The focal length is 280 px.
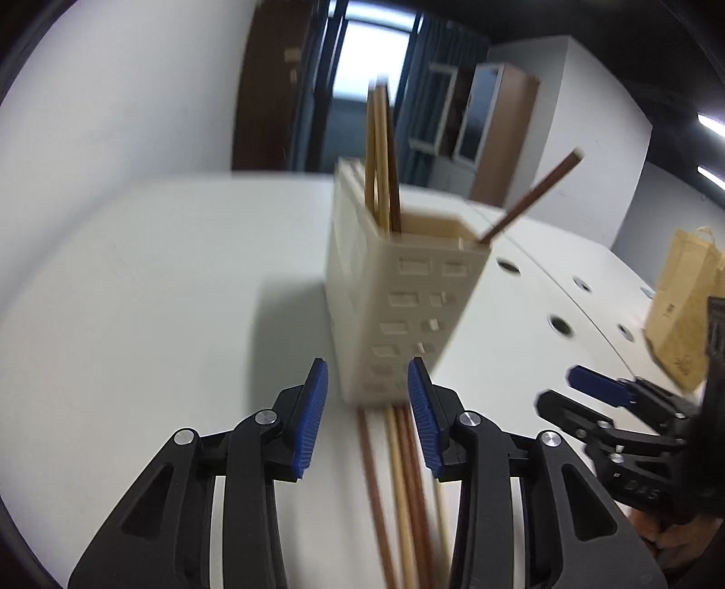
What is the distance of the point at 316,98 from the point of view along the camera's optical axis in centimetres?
225.5

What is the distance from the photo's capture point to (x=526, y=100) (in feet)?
4.938

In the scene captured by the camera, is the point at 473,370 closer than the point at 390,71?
Yes

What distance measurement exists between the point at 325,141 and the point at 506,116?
1.840m

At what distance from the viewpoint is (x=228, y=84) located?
1202 millimetres

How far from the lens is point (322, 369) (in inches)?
4.44

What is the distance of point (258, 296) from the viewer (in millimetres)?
322

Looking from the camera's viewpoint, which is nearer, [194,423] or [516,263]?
[194,423]

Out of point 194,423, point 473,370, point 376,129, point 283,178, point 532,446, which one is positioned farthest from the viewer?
point 283,178

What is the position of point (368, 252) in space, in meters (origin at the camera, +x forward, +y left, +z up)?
(0.165, 0.000, 0.029)

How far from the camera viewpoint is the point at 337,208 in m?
0.263

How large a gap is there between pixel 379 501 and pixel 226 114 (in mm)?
2036

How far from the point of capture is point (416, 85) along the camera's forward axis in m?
2.155

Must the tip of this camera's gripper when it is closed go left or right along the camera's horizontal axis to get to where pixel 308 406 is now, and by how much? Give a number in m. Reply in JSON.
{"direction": "left", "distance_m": 0.020}

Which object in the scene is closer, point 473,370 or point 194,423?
point 194,423

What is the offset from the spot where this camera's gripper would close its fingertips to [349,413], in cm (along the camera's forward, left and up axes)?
(9.8, 1.6, -6.3)

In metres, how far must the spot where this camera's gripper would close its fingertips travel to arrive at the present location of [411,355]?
0.077

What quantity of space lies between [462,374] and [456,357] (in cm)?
2.5

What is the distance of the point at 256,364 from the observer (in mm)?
247

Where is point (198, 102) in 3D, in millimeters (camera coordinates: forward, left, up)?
(920, 844, 981)

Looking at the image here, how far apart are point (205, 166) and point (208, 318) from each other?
1475 mm

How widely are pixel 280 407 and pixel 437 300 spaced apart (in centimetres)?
11.8

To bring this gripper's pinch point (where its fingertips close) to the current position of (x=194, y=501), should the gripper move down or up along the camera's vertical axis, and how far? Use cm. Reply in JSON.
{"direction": "down", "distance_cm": 1.8}

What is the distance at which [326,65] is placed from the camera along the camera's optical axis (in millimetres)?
2026

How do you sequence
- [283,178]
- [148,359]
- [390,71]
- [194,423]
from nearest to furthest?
1. [194,423]
2. [148,359]
3. [283,178]
4. [390,71]

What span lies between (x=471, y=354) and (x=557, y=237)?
895 mm

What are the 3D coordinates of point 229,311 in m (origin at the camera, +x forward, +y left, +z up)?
(0.294, 0.161, -0.012)
